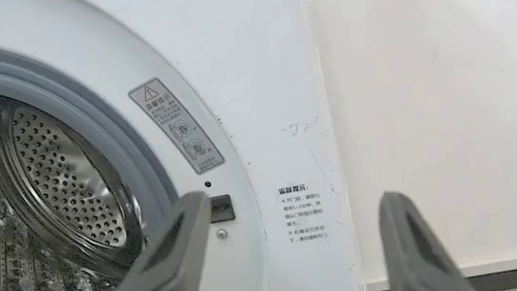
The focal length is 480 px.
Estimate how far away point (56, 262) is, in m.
0.777
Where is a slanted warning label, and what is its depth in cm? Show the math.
Location: (153, 97)
Edge pixels: (142, 84), (214, 167)
Size in pixels = √((214 − 142)² + (167 − 84)²) = 110 px
True size ≈ 8.1 cm
Depth = focal length × true size / size in pixels = 480 × 8.1 / 110 = 35.3 cm
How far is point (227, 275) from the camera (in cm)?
40.4
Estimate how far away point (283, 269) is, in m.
0.377
